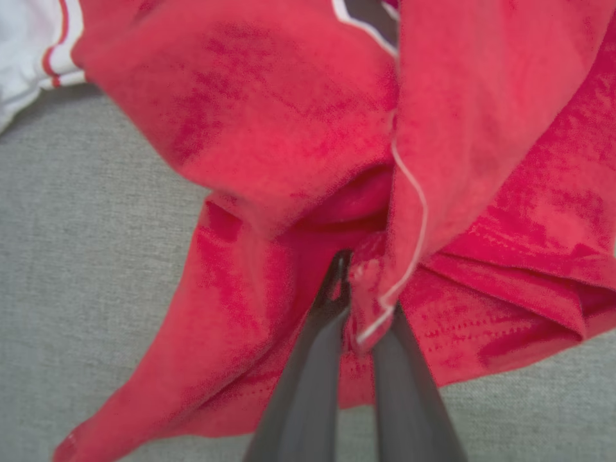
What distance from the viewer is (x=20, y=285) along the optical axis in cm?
14.2

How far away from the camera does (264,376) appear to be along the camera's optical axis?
4.42 inches

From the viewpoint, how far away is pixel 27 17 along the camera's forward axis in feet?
0.472

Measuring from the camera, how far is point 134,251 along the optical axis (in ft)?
0.435

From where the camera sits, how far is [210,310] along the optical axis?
0.108 m

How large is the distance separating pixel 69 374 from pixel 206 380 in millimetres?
70

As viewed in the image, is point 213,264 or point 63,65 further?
point 63,65

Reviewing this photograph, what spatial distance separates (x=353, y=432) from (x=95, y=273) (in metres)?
0.117

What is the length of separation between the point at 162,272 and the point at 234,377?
0.051m

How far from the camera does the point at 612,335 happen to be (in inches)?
3.72

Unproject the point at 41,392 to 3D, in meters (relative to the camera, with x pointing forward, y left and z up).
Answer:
(0.136, 0.109, -0.066)

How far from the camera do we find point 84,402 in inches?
5.16

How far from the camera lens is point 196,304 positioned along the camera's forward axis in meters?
0.110

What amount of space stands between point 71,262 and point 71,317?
22 mm

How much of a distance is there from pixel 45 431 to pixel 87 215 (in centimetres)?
8.9

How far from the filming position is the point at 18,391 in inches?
5.44

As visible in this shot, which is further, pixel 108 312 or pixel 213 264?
pixel 108 312

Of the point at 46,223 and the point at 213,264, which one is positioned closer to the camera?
the point at 213,264

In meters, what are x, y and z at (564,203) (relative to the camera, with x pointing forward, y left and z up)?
(0.096, -0.087, 0.009)

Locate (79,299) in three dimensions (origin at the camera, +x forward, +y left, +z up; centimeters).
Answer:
(13.5, 9.2, -2.8)

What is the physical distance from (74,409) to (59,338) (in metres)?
0.029
